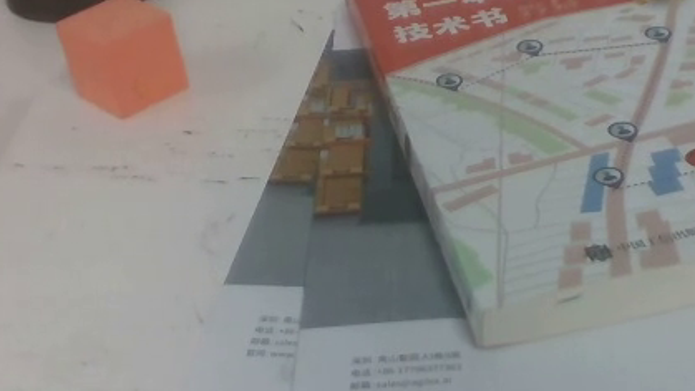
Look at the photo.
Input: If I want a cropped picture showing the map book at (641,136) without the cube at (120,43), should I cut from the right or left side?
Output: left
Input: If the picture were reflected across its vertical centre line, is the map book at (641,136) then to the right or left of the cube at (120,43)?
Output: left
